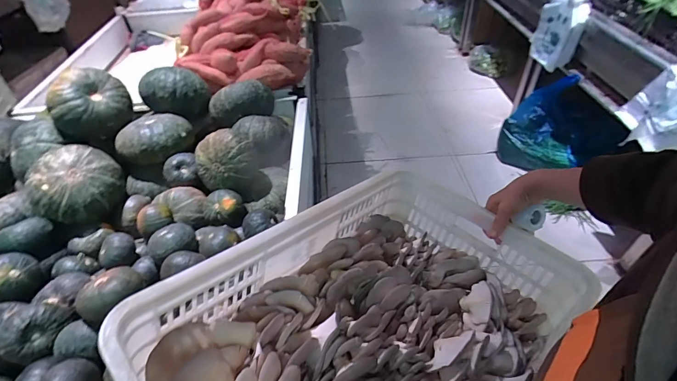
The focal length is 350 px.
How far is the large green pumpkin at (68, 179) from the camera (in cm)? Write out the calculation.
Endpoints: (23, 184), (125, 184)
Real size ≈ 23.5 cm
Size in the image = 125 − 23 = 102 px
Depth = focal length × real size ÷ size in the image = 350 × 23.5 ÷ 102 = 80.6 cm
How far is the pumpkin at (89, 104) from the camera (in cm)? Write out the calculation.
Endpoints: (45, 104), (132, 104)
Real size ≈ 21.9 cm
Size in the image = 132 − 45 = 87 px
Depth = focal length × real size ÷ size in the image = 350 × 21.9 ÷ 87 = 88.1 cm
